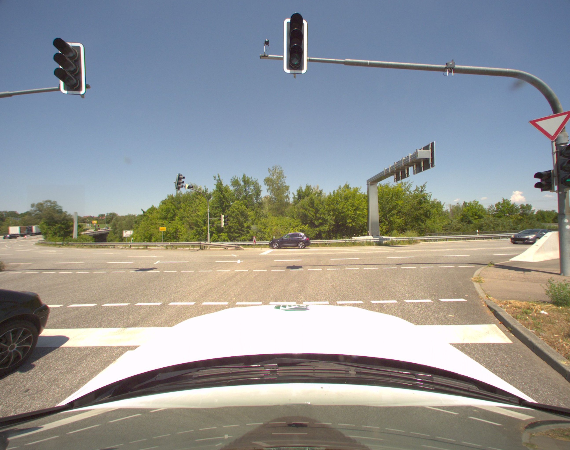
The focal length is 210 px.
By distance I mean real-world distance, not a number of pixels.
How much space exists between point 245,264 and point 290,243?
12.6 m

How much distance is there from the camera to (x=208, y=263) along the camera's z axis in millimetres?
10358

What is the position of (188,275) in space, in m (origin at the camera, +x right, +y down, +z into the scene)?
(-3.50, 1.77, 7.41)

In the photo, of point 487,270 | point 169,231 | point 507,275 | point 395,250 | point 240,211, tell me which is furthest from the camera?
point 169,231

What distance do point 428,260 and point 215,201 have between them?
28452 millimetres

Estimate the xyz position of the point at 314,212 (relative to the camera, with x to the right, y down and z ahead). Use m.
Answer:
(3.25, -1.38, 26.99)

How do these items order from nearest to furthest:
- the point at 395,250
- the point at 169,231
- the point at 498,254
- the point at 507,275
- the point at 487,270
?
the point at 507,275
the point at 487,270
the point at 498,254
the point at 395,250
the point at 169,231

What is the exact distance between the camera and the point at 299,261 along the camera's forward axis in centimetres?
1026

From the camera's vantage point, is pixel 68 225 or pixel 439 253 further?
pixel 68 225

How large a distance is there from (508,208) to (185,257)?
107988 millimetres

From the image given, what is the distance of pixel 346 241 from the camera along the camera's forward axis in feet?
79.6

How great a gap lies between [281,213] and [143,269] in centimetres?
3024

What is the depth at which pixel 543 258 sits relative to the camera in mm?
8463

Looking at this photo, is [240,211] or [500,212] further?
[500,212]

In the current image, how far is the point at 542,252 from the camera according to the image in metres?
8.62

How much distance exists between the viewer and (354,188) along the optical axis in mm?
28910

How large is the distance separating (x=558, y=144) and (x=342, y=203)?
841 inches

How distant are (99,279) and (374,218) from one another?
84.5ft

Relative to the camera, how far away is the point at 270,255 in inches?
541

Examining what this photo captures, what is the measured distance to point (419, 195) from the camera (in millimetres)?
31227

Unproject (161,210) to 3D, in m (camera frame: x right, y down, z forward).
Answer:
(-24.42, -2.43, 40.87)

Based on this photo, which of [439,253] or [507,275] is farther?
[439,253]

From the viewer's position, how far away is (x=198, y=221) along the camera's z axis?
101ft
